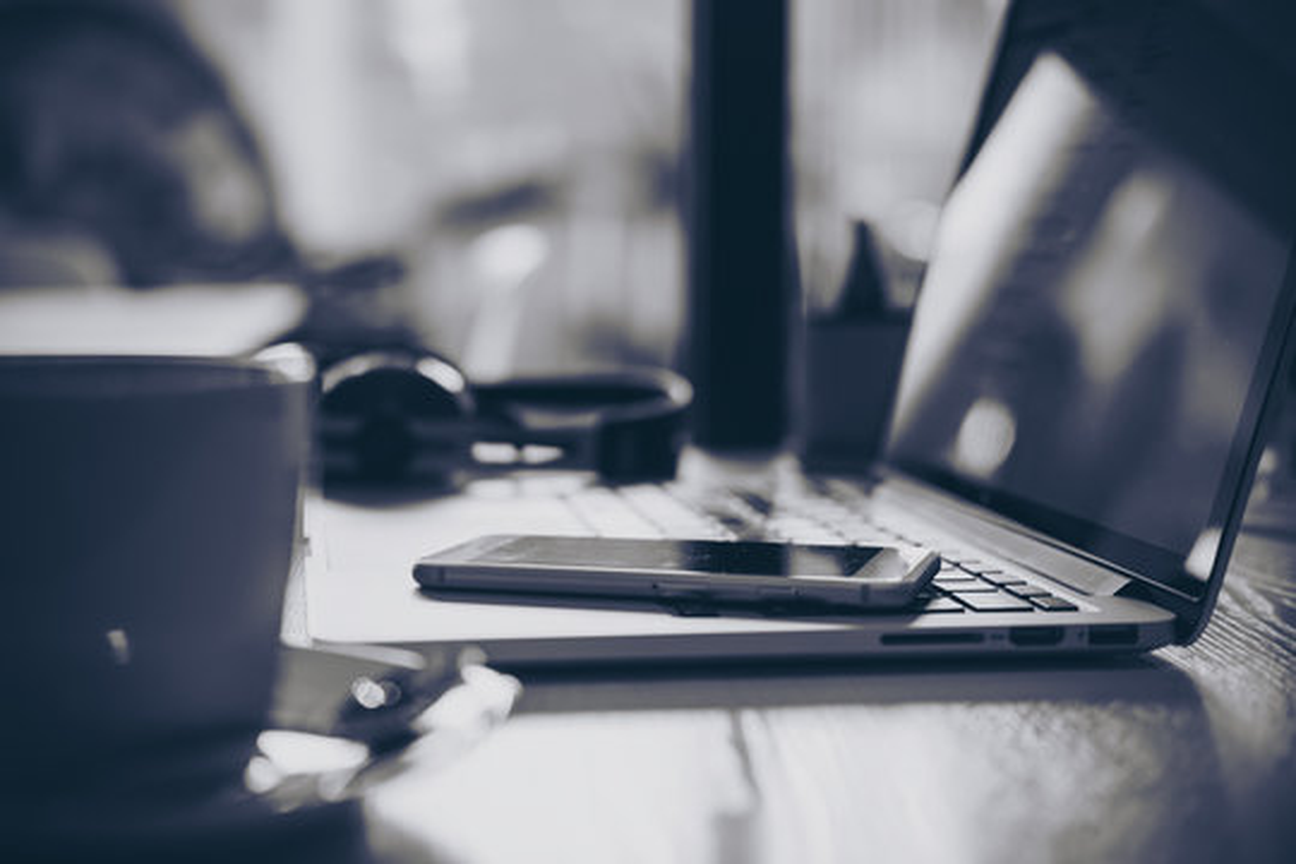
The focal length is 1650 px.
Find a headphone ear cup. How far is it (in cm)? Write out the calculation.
Pixel: (394, 421)
Edge pixels: (320, 423), (471, 416)
Apparent size = sqrt((471 - 320)**2 + (423 - 416)**2) = 151 px
Real size ~ 6.4 cm
Depth = focal length * real size / apparent size = 1650 * 6.4 / 151 = 69.9 cm
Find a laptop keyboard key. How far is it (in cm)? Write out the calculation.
Pixel: (992, 601)
Edge pixels: (956, 596), (1033, 608)
Apparent size = sqrt((1033 - 956)**2 + (608 - 596)**2) = 78 px
Real size ~ 2.2 cm
Depth = focal length * real size / apparent size = 1650 * 2.2 / 78 = 46.5 cm
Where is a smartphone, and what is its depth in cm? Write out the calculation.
Pixel: (682, 570)
Edge pixels: (418, 565), (932, 574)
Apparent size = sqrt((932 - 418)**2 + (574 - 565)**2) = 514 px
Real size ~ 14.6 cm
Depth = focal length * real size / apparent size = 1650 * 14.6 / 514 = 46.9 cm
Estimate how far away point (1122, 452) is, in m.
0.505
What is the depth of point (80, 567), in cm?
37.3
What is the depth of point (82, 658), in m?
0.375
